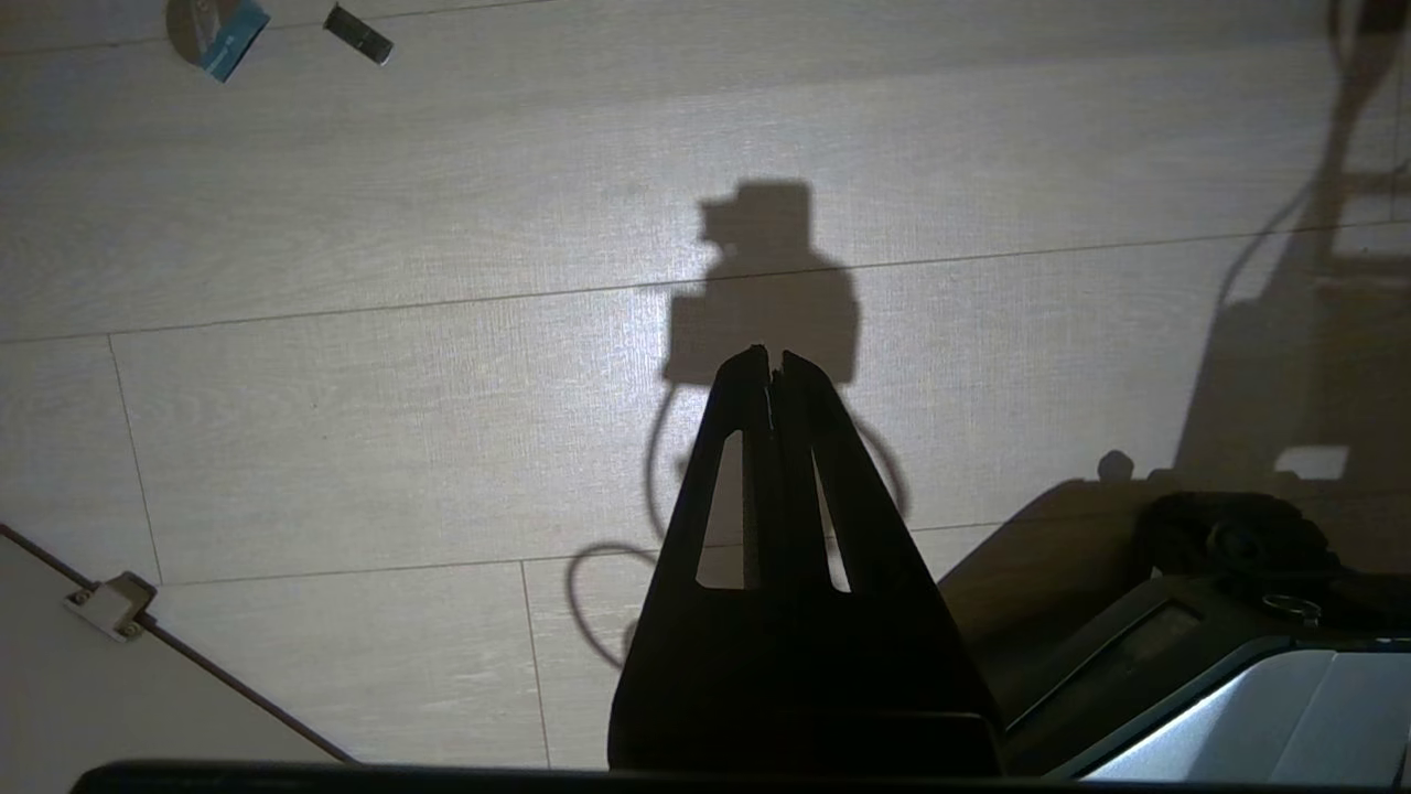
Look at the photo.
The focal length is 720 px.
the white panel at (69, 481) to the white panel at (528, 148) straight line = 44.8 cm
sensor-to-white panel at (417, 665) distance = 57.3 cm
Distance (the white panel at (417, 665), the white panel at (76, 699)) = 29.2 cm
